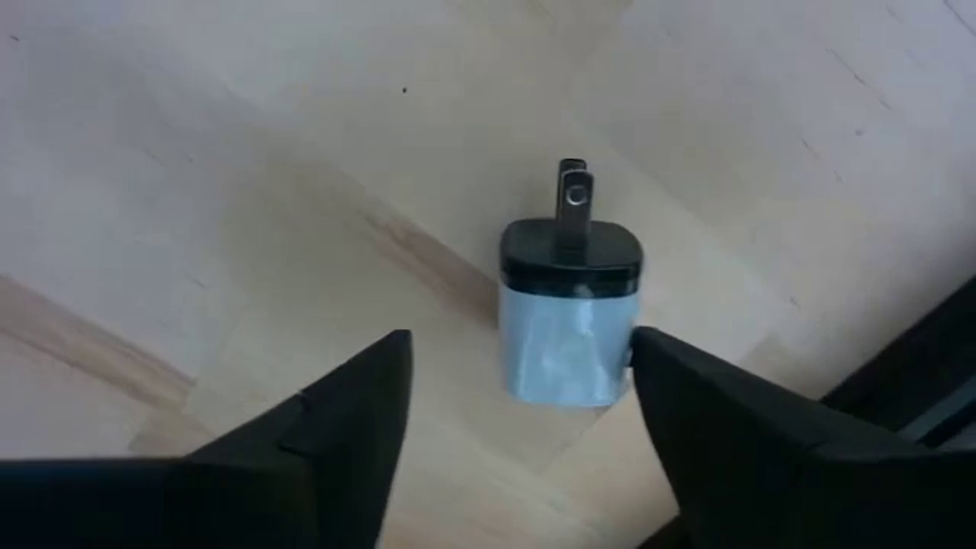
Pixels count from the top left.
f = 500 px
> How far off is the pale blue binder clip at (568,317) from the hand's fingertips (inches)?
0.5 in.
